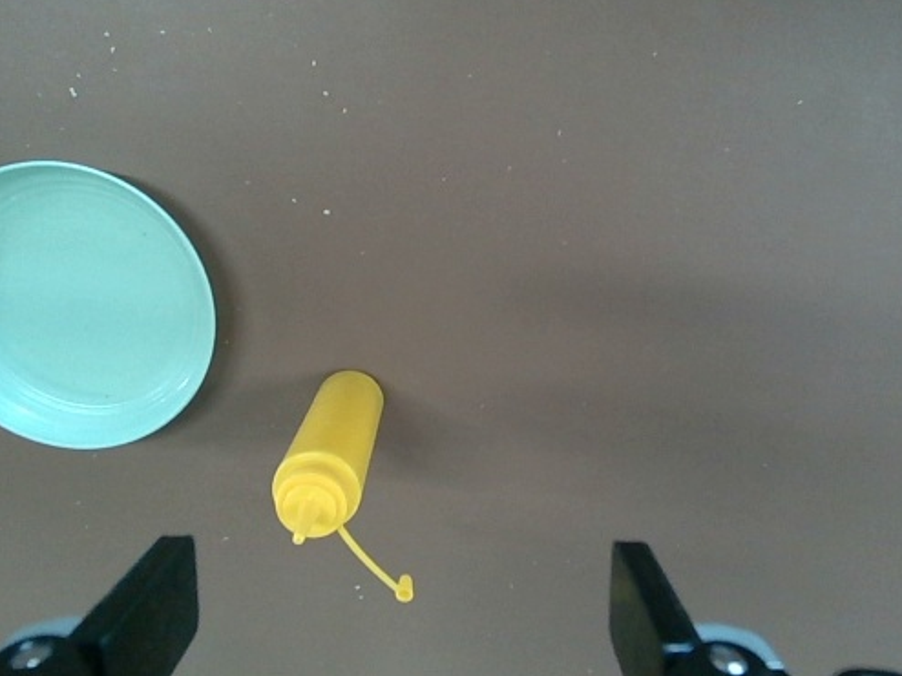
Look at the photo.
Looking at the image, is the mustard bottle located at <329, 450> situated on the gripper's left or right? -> left
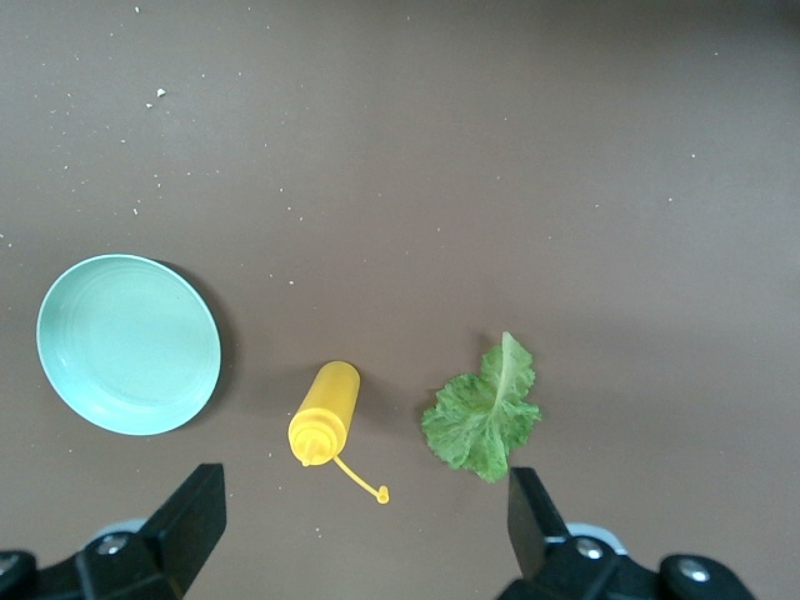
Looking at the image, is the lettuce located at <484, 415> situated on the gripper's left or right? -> right
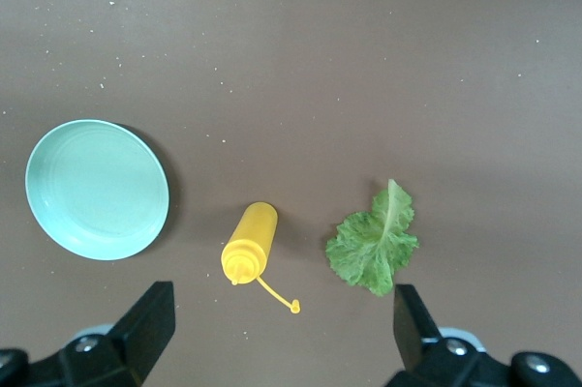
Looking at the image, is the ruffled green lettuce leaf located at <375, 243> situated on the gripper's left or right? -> right
